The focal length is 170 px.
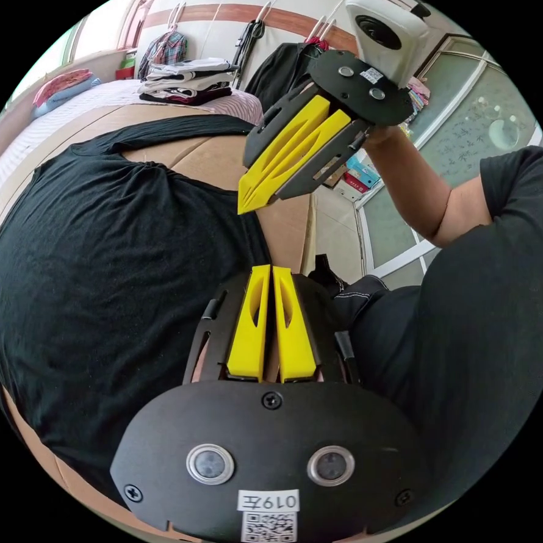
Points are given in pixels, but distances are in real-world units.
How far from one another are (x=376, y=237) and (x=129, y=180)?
78.19 inches

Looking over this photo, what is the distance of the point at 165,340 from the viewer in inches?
6.73

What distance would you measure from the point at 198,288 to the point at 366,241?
196.7cm

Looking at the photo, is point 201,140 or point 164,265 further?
point 201,140

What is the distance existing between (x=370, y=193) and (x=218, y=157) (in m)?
2.175

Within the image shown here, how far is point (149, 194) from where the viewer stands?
222mm

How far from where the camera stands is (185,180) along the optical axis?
0.251 m

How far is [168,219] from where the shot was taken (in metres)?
0.223

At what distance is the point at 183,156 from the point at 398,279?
5.139ft

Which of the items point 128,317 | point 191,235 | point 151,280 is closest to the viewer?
point 128,317

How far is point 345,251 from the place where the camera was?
1.658 m

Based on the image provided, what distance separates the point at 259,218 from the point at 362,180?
2105 millimetres

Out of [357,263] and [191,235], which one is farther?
[357,263]

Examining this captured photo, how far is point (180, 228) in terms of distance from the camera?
8.93 inches

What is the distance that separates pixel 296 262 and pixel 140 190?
301mm

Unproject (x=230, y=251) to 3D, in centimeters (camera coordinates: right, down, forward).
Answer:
(-6.0, -2.9, 24.4)

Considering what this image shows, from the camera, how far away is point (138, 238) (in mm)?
197

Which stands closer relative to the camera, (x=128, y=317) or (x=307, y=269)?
(x=128, y=317)

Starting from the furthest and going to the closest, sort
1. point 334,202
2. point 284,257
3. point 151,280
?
1. point 334,202
2. point 284,257
3. point 151,280

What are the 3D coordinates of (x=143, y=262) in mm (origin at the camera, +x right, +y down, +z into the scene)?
(-171, -11, 190)

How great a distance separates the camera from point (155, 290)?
0.186 m

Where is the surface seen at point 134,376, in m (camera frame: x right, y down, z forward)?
(-0.157, 0.123, 0.138)

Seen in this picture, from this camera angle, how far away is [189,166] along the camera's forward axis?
29.1 centimetres
